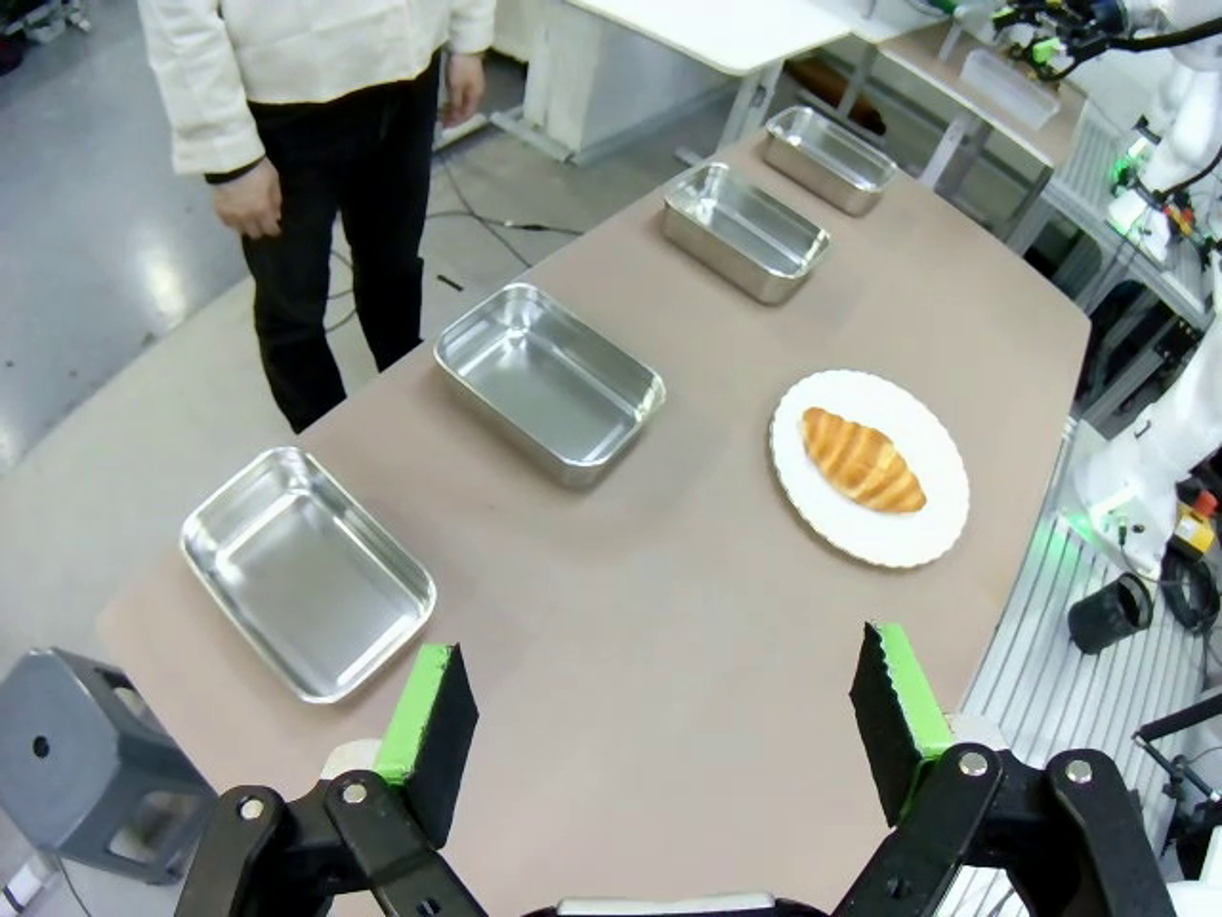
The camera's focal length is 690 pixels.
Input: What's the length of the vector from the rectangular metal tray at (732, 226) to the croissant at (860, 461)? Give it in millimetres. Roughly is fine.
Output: 356
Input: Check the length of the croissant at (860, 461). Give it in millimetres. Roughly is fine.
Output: 124
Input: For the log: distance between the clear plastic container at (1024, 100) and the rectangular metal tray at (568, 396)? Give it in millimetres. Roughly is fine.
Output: 1602
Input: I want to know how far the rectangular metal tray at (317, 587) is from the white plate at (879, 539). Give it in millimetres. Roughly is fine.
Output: 488
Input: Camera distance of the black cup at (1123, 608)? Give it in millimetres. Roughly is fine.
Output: 722
